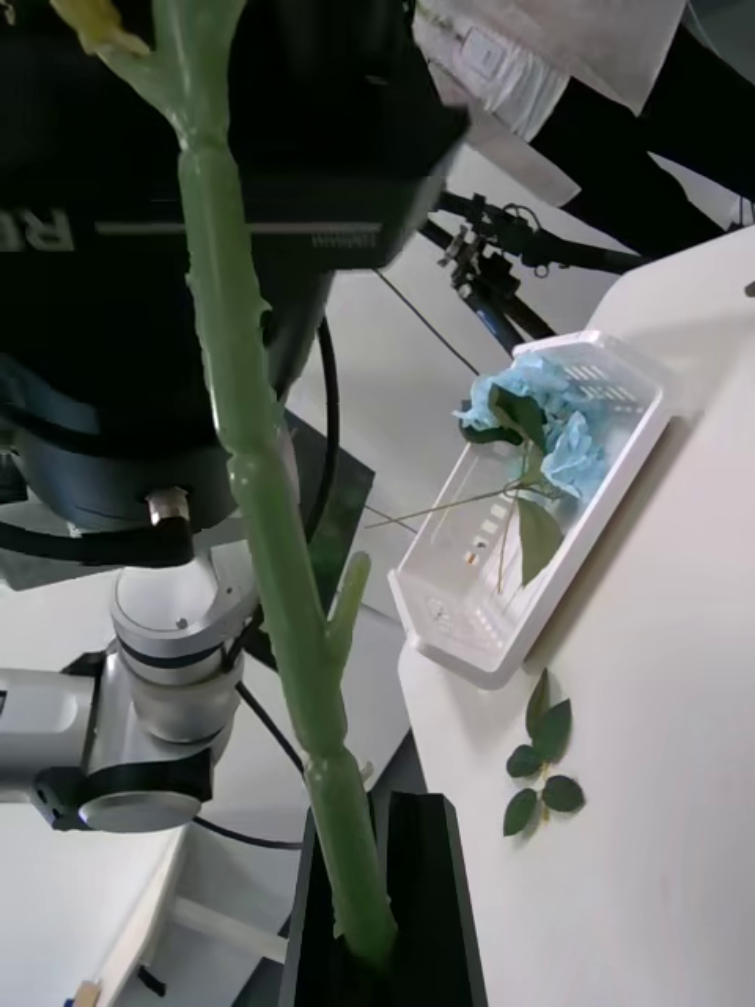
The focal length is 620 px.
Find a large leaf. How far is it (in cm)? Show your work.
Location: (551, 735)
Edge pixels: (543, 759), (562, 702)
Span in pixels = sqrt((562 - 543)**2 + (759 - 702)**2) = 60 px
True span ~ 5.2 cm
Distance = focal length * true span / span in pixels = 620 * 5.2 / 60 = 53.7 cm
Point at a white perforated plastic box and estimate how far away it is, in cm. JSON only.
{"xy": [455, 592], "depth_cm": 85.2}
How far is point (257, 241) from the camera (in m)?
0.107
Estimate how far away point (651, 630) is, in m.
0.499
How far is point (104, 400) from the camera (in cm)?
13.3
